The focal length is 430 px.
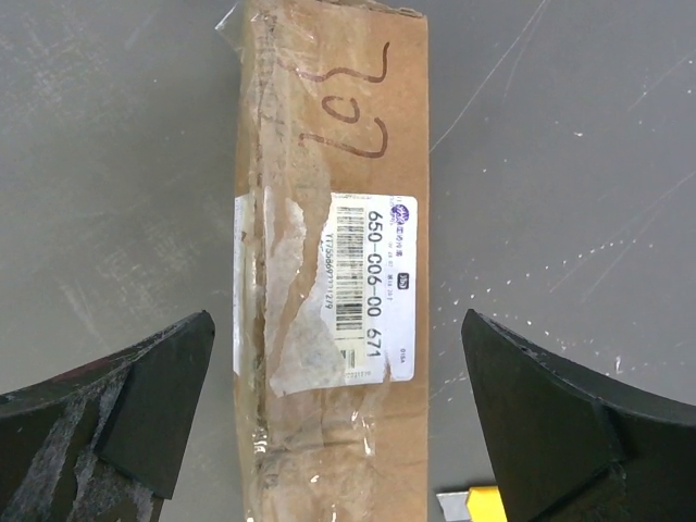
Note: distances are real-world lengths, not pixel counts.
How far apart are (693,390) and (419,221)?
0.296 meters

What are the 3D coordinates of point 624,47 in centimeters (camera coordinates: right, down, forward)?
(19.1, -15.0, 29.1)

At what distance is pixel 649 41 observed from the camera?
0.296 m

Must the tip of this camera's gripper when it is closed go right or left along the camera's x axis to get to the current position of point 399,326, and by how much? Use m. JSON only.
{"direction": "right", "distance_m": 0.025}

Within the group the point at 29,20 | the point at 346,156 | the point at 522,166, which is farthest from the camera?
the point at 522,166

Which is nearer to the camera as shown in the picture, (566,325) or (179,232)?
(179,232)

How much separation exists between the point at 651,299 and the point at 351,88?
27.5cm

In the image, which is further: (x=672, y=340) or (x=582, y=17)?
(x=672, y=340)

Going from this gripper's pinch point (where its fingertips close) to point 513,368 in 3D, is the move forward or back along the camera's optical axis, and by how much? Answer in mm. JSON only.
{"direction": "back", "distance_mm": 42}

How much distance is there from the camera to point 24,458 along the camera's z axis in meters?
0.061

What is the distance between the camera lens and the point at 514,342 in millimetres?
116

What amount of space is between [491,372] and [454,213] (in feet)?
0.494

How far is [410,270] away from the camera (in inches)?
6.80

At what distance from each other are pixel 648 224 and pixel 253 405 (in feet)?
0.981

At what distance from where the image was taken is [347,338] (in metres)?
0.166

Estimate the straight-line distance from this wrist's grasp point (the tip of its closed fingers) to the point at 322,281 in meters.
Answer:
0.020

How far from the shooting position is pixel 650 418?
6.6cm

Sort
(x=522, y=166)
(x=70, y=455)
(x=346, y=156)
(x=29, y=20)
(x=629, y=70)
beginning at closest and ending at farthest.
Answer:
(x=70, y=455), (x=346, y=156), (x=29, y=20), (x=522, y=166), (x=629, y=70)

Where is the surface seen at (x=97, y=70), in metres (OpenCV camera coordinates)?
(-0.121, -0.094, 0.204)

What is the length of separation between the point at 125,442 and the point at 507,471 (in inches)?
3.66

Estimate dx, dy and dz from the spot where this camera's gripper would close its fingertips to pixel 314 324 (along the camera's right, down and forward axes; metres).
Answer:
(-0.009, 0.002, 0.012)

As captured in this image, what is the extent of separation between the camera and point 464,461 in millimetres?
265

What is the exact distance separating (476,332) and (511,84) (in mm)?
196

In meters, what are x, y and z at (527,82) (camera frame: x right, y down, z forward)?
(0.115, -0.117, 0.270)

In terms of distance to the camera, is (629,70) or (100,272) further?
(629,70)

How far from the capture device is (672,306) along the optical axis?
1.015 ft

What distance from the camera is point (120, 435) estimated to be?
8.8 cm
